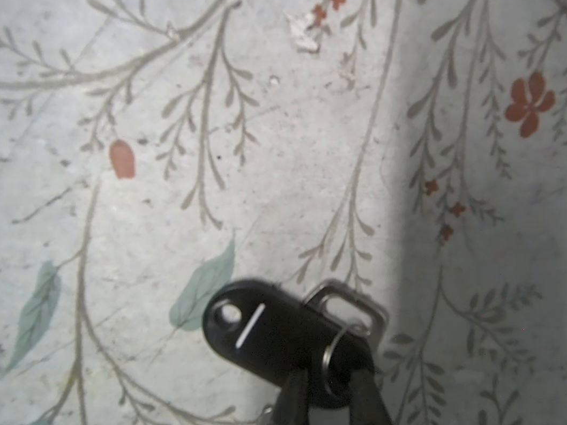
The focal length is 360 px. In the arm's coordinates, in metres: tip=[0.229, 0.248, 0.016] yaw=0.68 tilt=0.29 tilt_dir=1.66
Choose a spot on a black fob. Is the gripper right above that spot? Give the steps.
Black fob: pixel (259, 322)
Where the gripper would land: (326, 388)
Offset right in the image ≈ -0.017 m
Offset up in the image ≈ 0.019 m
Image right, in the arm's axes = (cos(yaw), sin(yaw)) = (cos(0.68), sin(0.68)) = (0.778, 0.629)
Image up, in the arm's axes = (-sin(yaw), cos(yaw)) = (-0.629, 0.778)
Move = offset right * image right + offset up * image up = -0.017 * (0.778, 0.629) + 0.019 * (-0.629, 0.778) = (-0.025, 0.004) m
Goal = tip + move = (0.229, 0.248) + (-0.025, 0.004) = (0.204, 0.252) m
Distance to move = sqrt((-0.025)^2 + 0.004^2) = 0.025 m
Lined up (within 0.02 m)? 0.025 >= 0.02, so no
